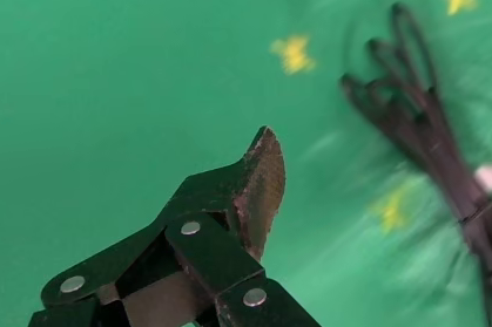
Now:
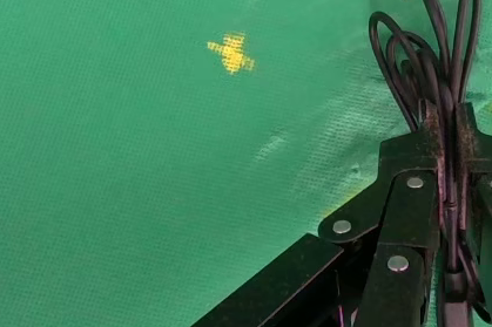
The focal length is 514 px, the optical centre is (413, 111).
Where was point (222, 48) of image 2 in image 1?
[284, 50]
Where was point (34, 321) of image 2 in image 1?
hidden
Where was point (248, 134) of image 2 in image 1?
[308, 129]
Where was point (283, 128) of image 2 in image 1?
[339, 126]
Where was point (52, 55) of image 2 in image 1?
[140, 47]
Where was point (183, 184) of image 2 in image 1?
hidden
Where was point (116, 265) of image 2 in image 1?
hidden
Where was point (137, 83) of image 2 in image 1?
[213, 77]
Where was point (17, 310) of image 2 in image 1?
hidden
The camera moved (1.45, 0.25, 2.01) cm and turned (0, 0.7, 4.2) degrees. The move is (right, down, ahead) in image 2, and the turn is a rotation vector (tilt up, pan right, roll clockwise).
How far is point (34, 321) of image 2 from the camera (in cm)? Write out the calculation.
In image 1: hidden, so can't triangulate
Depth ≈ 16.0 cm
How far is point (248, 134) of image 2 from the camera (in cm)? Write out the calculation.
In image 1: (308, 129)
Lens distortion: small
With the camera's turn undone = (308, 129) rotated by (0, -0.7, -4.2) degrees = (303, 137)
Parallax in x = 303 - 248 = 55 px
Pixels from centre = 303 - 413 = -110 px
Depth = (focal length * move right - pixels from centre * move ahead) / parallax = (514 * 1.45 - (-110) * 2.01) / 55 = (745.3 - (-221.1)) / 55 = 966.4 / 55 = 17.6 cm
